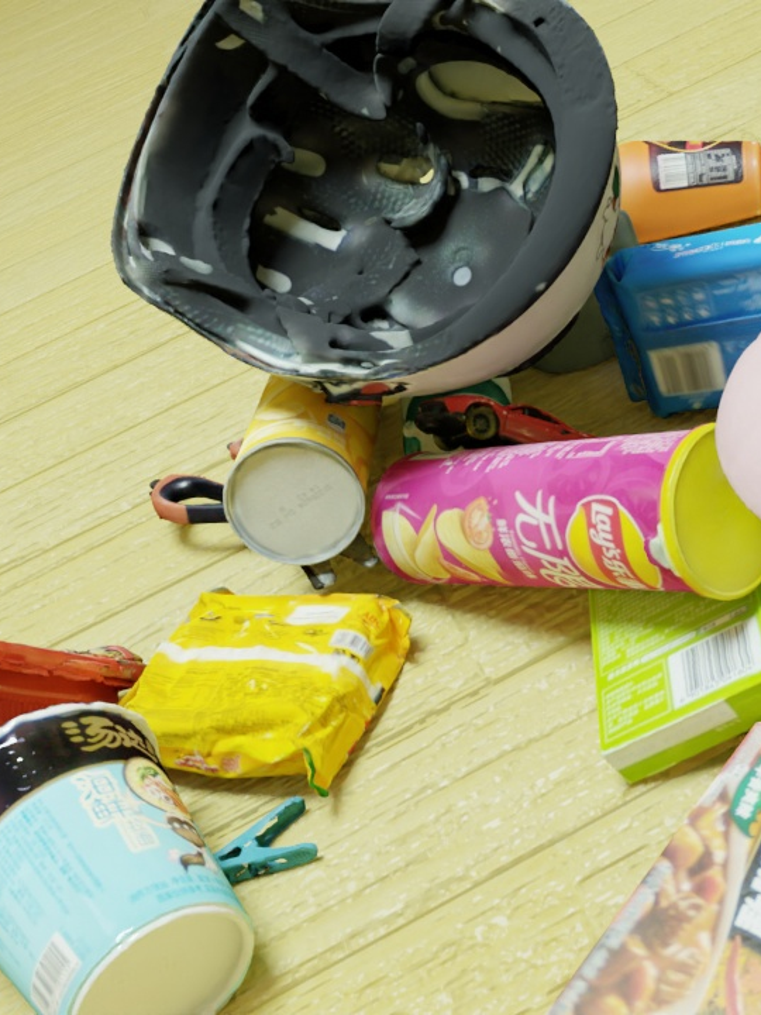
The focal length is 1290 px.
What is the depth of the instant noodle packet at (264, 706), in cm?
63.0
